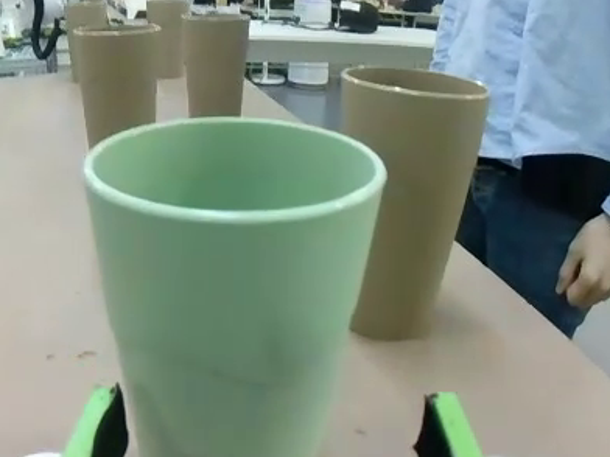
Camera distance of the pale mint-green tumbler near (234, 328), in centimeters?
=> 13.5 cm
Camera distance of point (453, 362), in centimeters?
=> 33.4 cm
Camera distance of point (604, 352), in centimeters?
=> 183.6 cm
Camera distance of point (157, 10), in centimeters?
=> 99.7 cm
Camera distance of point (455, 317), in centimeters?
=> 38.0 cm
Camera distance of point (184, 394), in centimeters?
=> 14.8 cm
